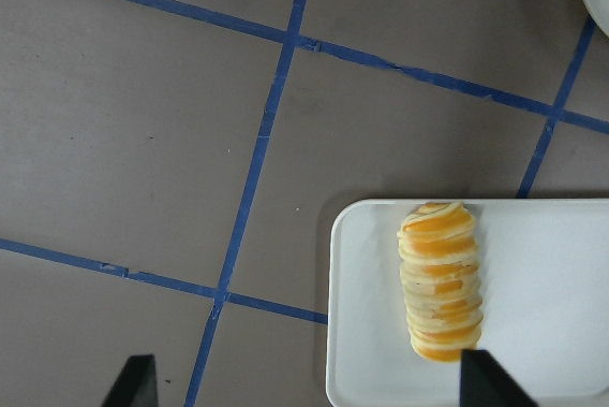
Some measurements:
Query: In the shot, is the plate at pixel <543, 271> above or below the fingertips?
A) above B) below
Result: A)
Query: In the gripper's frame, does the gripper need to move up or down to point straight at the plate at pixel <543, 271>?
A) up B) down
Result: B)
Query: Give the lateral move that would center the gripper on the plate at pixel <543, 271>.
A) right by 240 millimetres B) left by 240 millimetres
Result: A)
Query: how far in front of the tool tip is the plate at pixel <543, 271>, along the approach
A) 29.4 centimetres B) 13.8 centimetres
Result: A)
